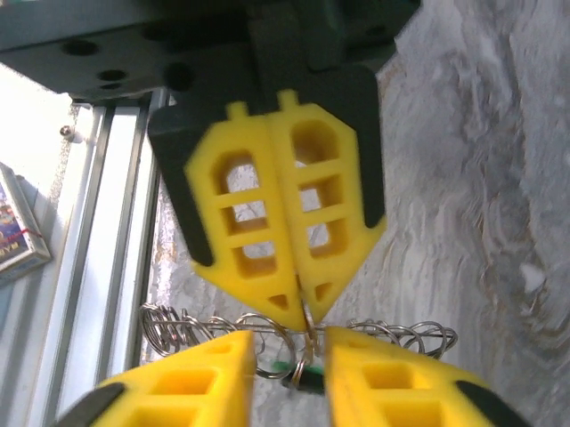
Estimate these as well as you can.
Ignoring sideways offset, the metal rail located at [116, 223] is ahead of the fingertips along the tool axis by 17.3 centimeters.
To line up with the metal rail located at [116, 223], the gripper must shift left.
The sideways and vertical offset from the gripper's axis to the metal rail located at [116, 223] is 13.4 centimeters to the left and 5.1 centimeters down.
